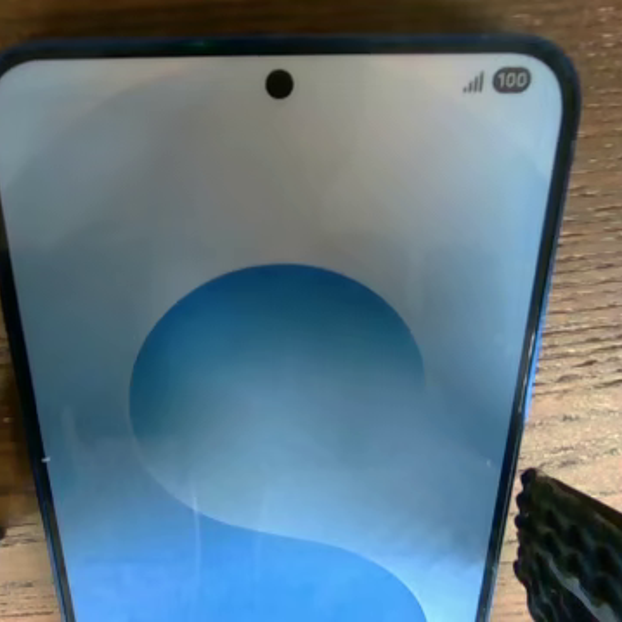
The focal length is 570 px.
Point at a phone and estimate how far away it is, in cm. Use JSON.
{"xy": [276, 200], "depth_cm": 7.5}
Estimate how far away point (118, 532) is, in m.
0.09
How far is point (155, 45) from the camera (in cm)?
6.8
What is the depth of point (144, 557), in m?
0.10
